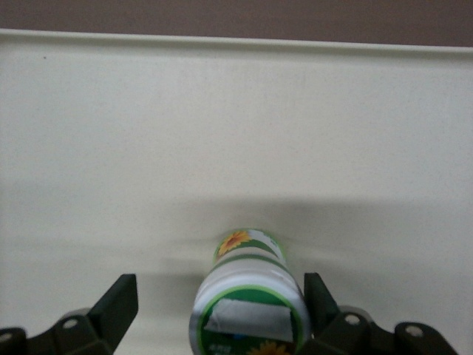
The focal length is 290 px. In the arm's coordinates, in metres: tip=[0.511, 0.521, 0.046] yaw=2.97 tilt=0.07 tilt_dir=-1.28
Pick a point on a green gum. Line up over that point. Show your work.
Green gum: at (250, 296)
Going straight down, the gripper lands at: (222, 275)
Offset right in the picture ≈ 0.015 m
Offset up in the picture ≈ 0.005 m (as if seen from straight overhead; perspective puts the point's pixel below the landing spot)
Picture right, in the arm's axes = (cos(yaw), sin(yaw)) = (cos(2.97), sin(2.97)) = (-0.985, 0.171)
Picture up, in the arm's axes = (-sin(yaw), cos(yaw)) = (-0.171, -0.985)
Move = offset right * picture right + offset up * picture up = 0.015 * (-0.985, 0.171) + 0.005 * (-0.171, -0.985) = (-0.016, -0.002) m
New position = tip + move = (0.511, 0.521) + (-0.016, -0.002) = (0.495, 0.519) m
Length of the move = sqrt((-0.016)^2 + (-0.002)^2) = 0.016 m
Lined up already (within 0.02 m)? 0.016 < 0.02, so yes
